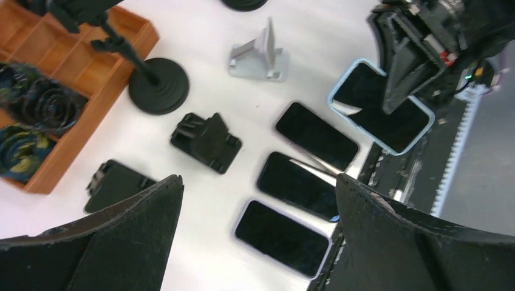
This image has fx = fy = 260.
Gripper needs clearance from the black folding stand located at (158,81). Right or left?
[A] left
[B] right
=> B
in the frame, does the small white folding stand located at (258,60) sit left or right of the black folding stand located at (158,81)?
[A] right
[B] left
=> A
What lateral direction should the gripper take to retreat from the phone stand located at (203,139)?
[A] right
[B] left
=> A
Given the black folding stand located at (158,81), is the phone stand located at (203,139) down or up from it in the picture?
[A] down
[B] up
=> A
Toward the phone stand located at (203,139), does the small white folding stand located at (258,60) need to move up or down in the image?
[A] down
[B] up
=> A
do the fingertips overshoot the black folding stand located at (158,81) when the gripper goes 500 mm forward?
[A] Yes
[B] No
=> A
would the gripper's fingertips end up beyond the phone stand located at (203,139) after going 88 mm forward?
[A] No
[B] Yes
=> A
